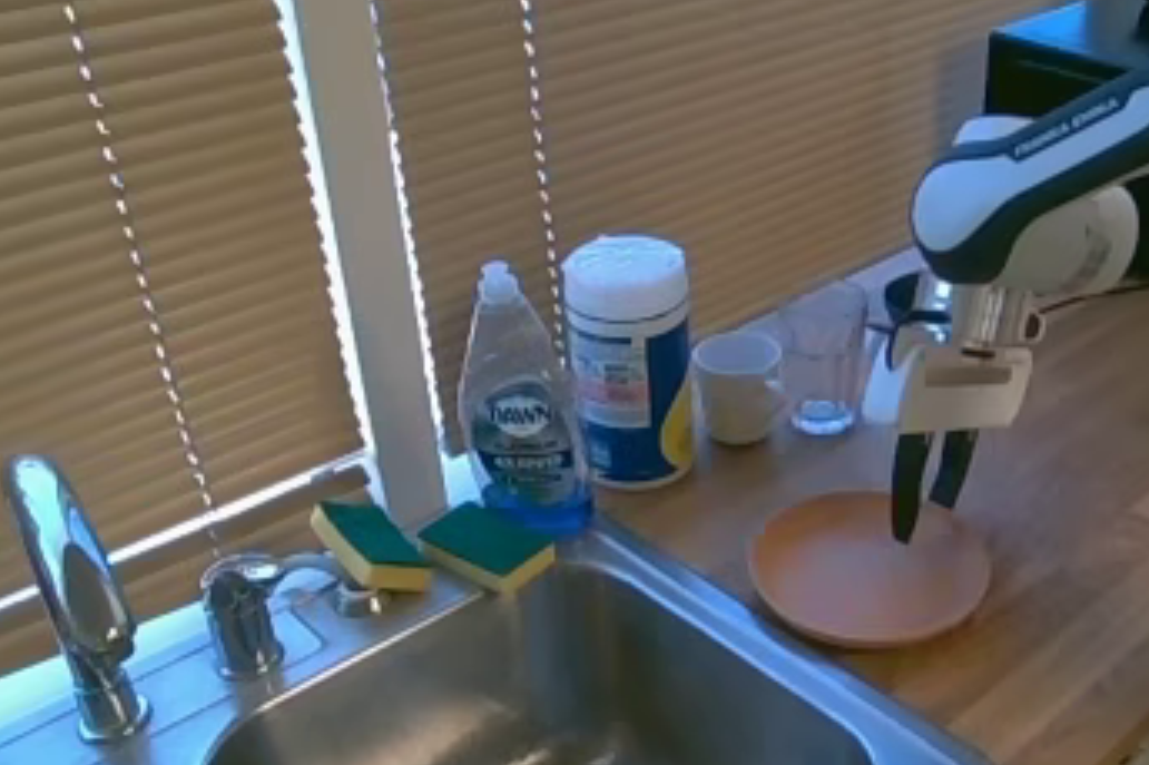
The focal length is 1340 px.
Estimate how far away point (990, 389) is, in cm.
112.4
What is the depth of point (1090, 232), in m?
0.96
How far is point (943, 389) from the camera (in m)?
1.07
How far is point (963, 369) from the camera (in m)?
1.09
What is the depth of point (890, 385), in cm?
103.1
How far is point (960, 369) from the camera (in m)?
1.08
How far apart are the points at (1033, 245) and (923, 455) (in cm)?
22.2
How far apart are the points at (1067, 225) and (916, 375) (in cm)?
16.5
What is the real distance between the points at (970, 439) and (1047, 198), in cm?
30.1
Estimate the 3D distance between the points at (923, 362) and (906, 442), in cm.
7.8
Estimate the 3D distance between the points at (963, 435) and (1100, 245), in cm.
22.9
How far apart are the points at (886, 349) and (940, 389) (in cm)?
6.7
